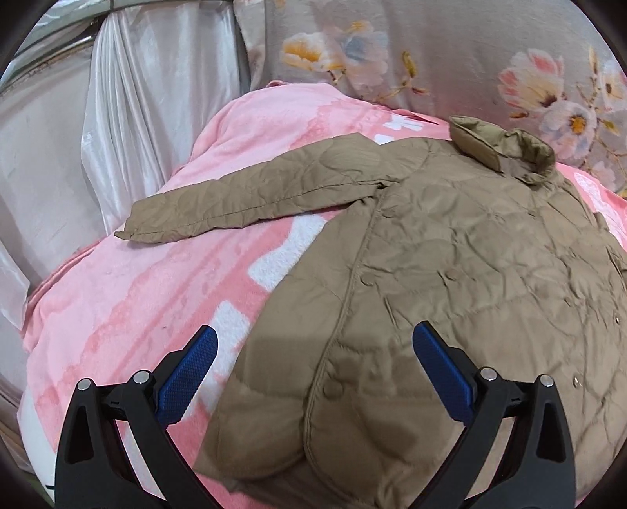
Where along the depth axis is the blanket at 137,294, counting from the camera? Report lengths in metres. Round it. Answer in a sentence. The camera sees the blanket at 137,294 at a depth of 0.23 m.
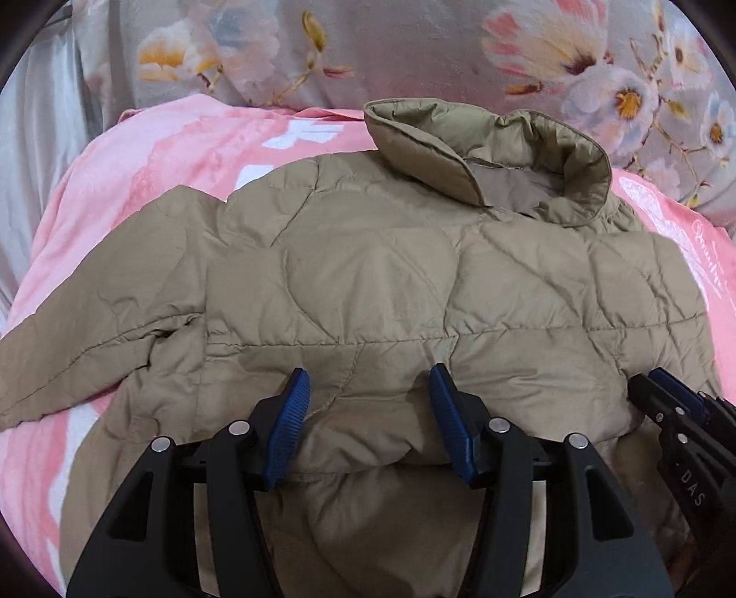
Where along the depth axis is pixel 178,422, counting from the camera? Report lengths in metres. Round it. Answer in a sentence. The camera sees pixel 178,422 at a depth of 0.10 m.
